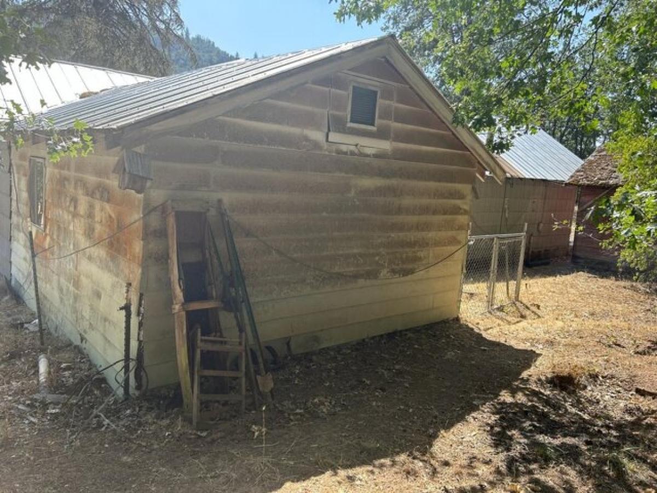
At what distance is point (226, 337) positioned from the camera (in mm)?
5641

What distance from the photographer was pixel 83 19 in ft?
65.1

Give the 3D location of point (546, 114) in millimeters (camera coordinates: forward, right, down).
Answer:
(8359, 3893, -2365)

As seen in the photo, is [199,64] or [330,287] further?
[199,64]

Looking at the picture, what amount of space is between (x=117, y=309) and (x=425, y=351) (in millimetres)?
4453

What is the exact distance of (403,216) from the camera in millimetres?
7516

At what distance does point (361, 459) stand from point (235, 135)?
368 cm

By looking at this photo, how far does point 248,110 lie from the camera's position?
18.0 ft

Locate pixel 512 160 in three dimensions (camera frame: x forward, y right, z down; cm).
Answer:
(1659, 652, -306)

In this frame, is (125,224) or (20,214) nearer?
(125,224)

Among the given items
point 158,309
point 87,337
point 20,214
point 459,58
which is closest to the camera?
point 158,309

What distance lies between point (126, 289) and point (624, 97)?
837cm

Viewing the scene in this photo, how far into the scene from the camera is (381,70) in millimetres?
6785

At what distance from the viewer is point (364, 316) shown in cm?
727

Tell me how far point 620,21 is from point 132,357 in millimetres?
8160

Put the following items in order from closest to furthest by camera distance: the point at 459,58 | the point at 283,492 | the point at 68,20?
the point at 283,492 < the point at 459,58 < the point at 68,20

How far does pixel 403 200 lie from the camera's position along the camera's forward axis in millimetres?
7457

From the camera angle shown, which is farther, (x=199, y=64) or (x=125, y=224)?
(x=199, y=64)

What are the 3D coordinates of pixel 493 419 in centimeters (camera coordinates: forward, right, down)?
(525, 185, 195)

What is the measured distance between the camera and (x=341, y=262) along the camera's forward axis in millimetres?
6836

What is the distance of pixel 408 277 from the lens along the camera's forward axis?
7816 mm

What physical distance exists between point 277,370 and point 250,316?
1072 millimetres

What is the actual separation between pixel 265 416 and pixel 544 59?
609 cm
